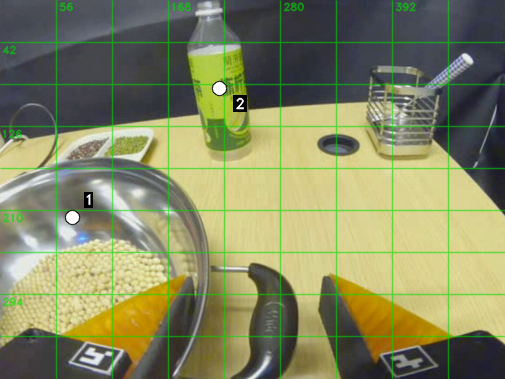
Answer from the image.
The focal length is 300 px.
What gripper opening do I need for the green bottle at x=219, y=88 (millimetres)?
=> 60 mm.
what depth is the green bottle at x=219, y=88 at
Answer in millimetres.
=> 316 mm.
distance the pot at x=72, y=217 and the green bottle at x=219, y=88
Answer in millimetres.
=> 216 mm.
